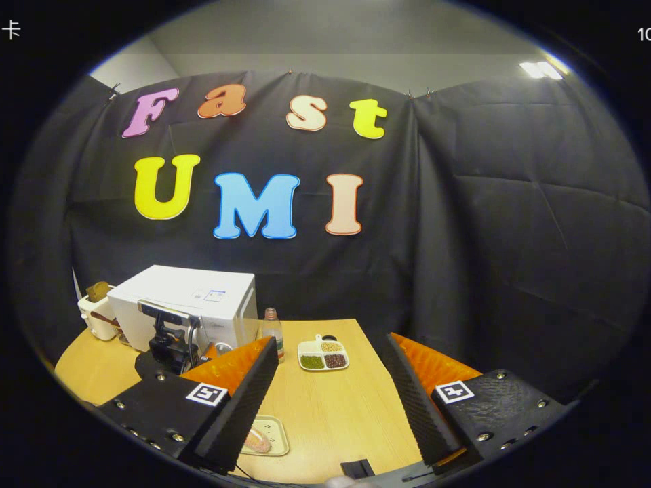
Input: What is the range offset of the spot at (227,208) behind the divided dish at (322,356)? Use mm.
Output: about 228 mm
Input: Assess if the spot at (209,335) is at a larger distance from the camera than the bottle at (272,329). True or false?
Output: false
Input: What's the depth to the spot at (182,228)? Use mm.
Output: about 770 mm
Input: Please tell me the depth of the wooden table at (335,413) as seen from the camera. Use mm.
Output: about 370 mm
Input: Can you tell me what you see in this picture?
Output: A two-fingered gripper with orange and black jaws reaches over a wooden table holding several items, in front of a black curtain decorated with colourful letters.
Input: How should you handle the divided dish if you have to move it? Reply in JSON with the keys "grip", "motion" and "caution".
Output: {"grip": "hold it firmly but gently by the rim or handle", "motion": "lift slowly and keep it level", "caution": "tilting it could spill or mix the contents of the compartments"}
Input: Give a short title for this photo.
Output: Gripper's View of a Tabletop
